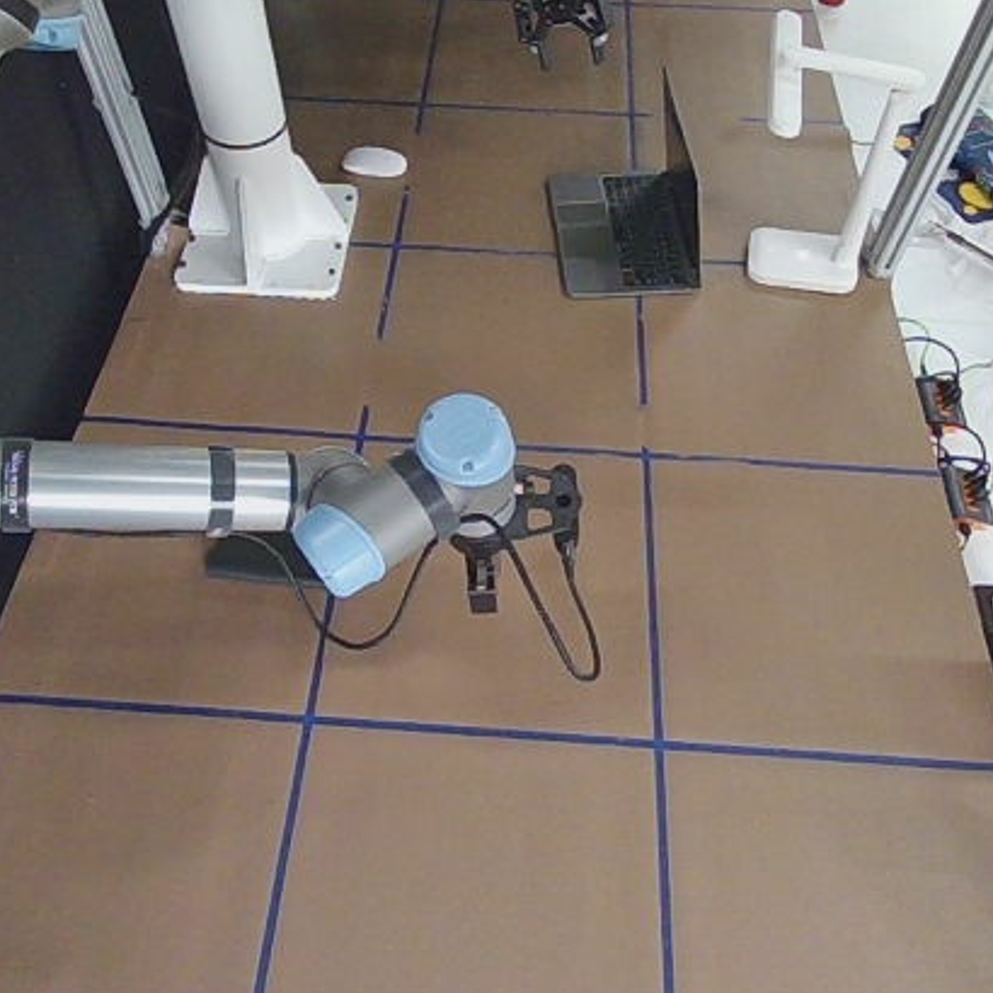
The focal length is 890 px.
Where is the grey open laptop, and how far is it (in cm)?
(640, 231), 149.5 cm
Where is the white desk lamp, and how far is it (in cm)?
(785, 260), 143.4 cm
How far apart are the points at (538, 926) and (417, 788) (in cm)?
18.6
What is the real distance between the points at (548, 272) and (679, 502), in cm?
46.5
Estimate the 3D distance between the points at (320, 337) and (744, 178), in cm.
81.1
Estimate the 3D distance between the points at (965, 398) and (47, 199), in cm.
140.8
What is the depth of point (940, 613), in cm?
109.4
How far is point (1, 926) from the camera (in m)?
0.902
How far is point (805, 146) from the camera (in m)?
1.634
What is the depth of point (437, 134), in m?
1.651
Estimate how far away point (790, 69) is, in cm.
117.1
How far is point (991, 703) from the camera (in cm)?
103.5
